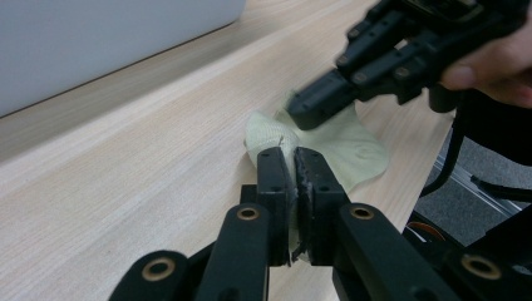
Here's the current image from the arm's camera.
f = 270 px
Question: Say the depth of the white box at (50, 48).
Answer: 15.4 cm

